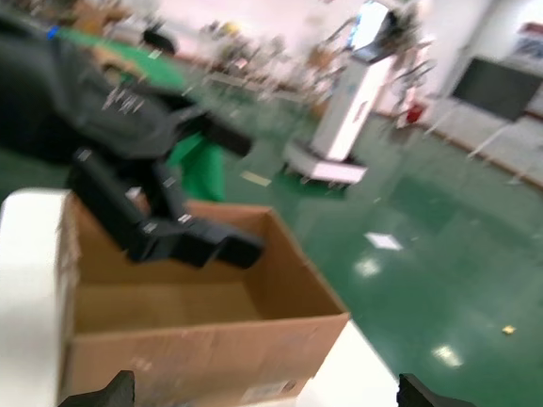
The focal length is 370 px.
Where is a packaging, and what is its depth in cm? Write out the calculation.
Location: (219, 334)
Edges: (65, 302), (348, 315)
Size in the image = √((348 - 65)² + (315 - 302)²) = 283 px
True size ≈ 30.3 cm
Distance = focal length · true size / size in the image = 370 · 30.3 / 283 = 39.6 cm
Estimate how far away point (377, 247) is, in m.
2.566
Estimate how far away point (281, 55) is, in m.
5.332
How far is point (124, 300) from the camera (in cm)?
55.8
